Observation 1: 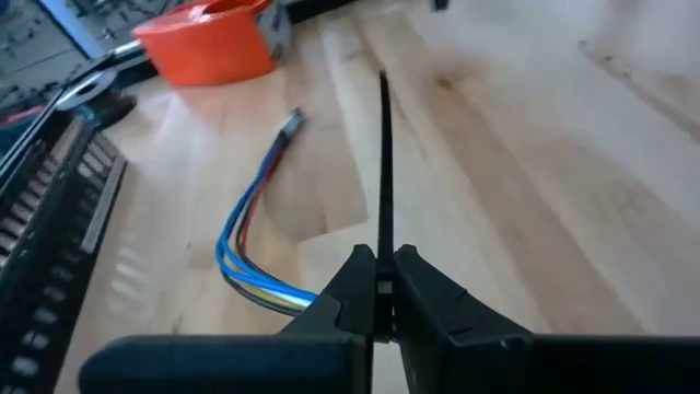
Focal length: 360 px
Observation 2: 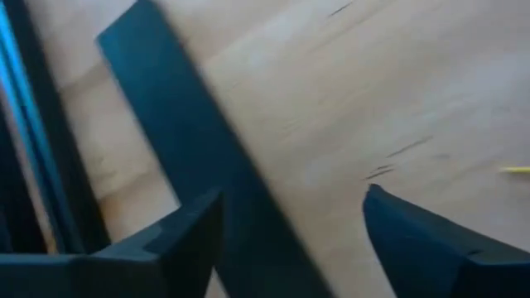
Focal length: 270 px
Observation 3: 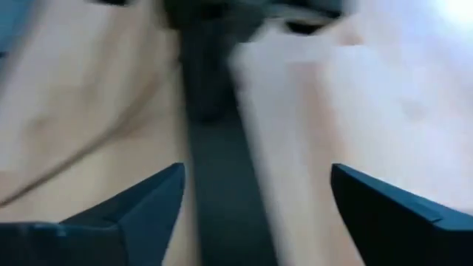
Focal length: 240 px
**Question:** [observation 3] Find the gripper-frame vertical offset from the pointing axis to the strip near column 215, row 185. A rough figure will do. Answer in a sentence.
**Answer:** The vertical component of the strip near column 215, row 185's offset from the gripper axis, in the wrist image, is 6 cm down.

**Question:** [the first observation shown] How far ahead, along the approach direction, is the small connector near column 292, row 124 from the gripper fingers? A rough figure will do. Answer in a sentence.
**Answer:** The axial distance from the jaws to the small connector near column 292, row 124 is 19 cm.

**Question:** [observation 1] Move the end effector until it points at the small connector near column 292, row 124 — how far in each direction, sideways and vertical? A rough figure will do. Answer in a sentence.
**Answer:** Lining the jaws up with the small connector near column 292, row 124 requires a translation of 6 cm to the left and 2 cm up.

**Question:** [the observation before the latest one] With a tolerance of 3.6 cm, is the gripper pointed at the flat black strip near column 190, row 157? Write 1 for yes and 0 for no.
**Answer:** 0

